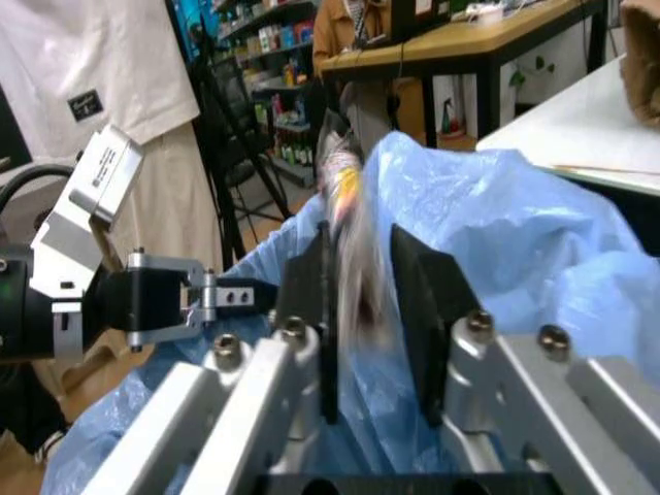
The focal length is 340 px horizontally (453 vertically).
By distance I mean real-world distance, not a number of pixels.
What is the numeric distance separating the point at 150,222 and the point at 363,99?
127.5 centimetres

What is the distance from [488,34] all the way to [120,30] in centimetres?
98.9

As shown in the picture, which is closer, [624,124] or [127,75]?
[624,124]

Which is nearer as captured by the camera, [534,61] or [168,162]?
[168,162]

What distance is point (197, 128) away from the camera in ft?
2.437

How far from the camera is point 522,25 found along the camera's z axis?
1.009 metres

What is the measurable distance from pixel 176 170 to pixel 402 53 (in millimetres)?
891

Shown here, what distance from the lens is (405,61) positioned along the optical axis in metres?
1.246

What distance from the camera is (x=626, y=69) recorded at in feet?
0.929

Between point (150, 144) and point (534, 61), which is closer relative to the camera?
point (150, 144)

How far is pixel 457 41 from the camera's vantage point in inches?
42.21

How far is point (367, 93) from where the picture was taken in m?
1.688

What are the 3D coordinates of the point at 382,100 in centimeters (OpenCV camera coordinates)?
(26.8, -56.2, 167.0)

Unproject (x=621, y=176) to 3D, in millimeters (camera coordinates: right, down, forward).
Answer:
(210, -39, 237)

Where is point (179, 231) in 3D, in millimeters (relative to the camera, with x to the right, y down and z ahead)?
(-323, -30, 720)

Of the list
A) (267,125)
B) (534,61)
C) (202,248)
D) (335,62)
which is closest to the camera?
(202,248)

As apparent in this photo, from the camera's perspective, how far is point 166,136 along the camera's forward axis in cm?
67.5

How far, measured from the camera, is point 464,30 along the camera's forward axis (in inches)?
47.46

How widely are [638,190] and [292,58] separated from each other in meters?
2.642

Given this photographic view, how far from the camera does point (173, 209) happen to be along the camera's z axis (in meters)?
0.704

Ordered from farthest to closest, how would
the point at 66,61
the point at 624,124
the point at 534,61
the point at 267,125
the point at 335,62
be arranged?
the point at 267,125 → the point at 534,61 → the point at 335,62 → the point at 66,61 → the point at 624,124

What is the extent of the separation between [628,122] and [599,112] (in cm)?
3.4

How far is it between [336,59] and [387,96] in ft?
0.940
